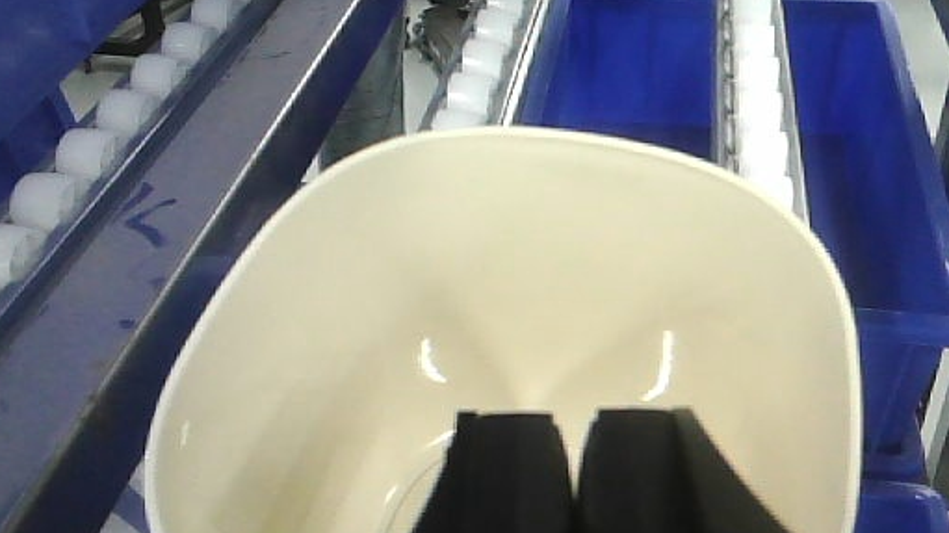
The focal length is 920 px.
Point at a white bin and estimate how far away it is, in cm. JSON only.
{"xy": [519, 366], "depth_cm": 29.0}
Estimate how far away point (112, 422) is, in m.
0.281
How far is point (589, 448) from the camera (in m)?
0.101
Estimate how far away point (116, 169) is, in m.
0.404
